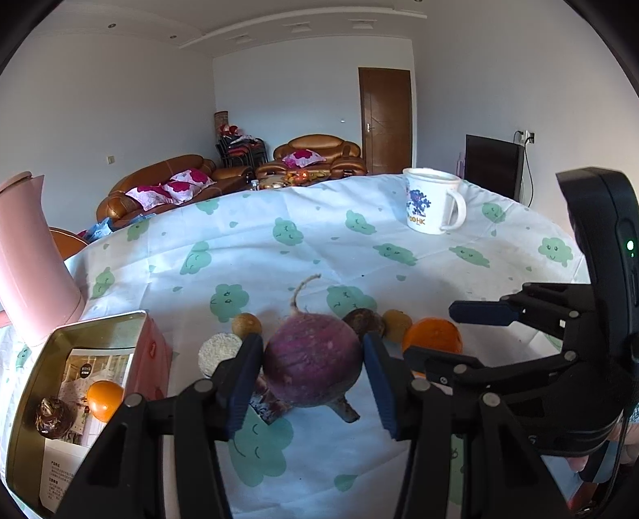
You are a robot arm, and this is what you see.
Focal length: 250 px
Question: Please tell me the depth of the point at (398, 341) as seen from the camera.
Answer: 18.7 centimeters.

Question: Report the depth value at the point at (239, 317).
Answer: 20.0 centimeters.

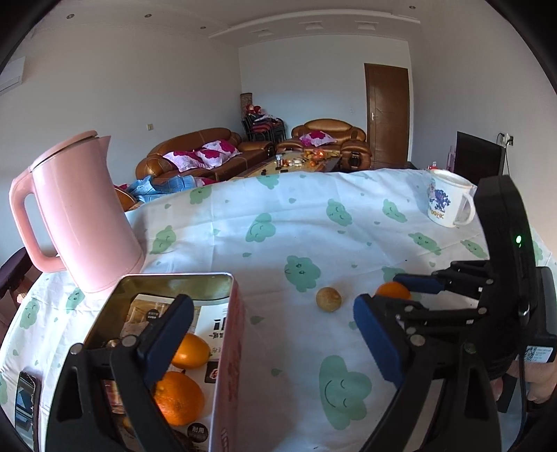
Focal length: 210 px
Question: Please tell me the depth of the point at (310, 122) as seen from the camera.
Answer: 347.1 centimeters.

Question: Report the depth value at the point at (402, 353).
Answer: 6.0 centimeters.

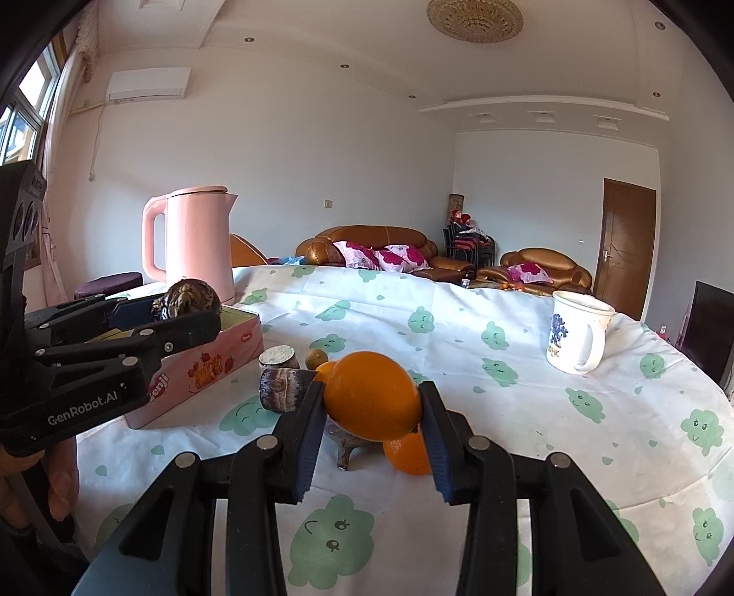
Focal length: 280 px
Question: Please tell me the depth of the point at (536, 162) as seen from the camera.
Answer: 329.8 centimeters.

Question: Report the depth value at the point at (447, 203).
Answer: 442.5 centimeters.

